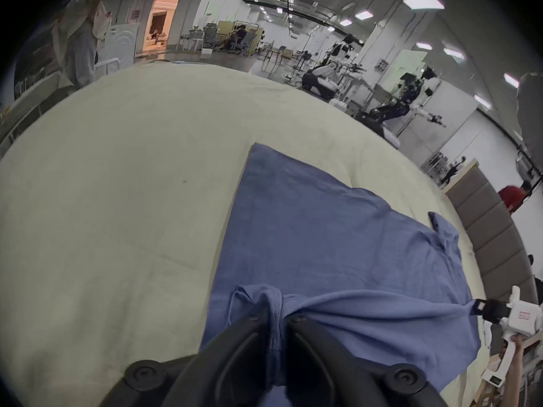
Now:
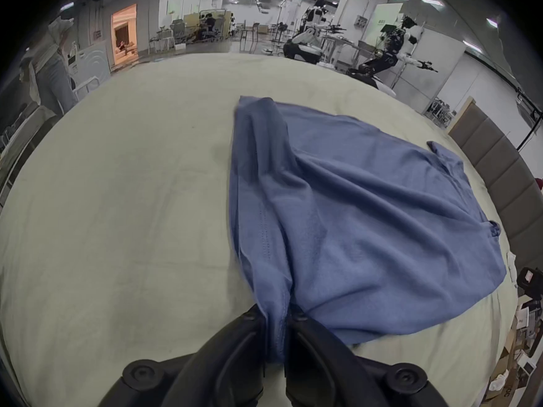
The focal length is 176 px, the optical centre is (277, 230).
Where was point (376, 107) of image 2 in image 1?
[387, 170]
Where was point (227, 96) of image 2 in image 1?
[235, 136]
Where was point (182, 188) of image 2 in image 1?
[158, 285]
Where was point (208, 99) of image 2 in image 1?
[213, 136]
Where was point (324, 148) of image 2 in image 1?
[333, 244]
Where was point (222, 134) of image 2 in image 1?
[218, 204]
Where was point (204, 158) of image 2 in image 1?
[190, 242]
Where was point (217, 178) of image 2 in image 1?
[202, 281]
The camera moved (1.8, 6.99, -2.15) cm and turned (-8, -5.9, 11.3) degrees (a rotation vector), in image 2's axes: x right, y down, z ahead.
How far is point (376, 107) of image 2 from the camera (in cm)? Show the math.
Match in image 1: (387, 170)
Lens distortion: too large to triangulate
Depth ≈ 36.4 cm
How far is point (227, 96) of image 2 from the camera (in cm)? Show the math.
Match in image 1: (235, 136)
Lens distortion: too large to triangulate
Depth ≈ 22.0 cm
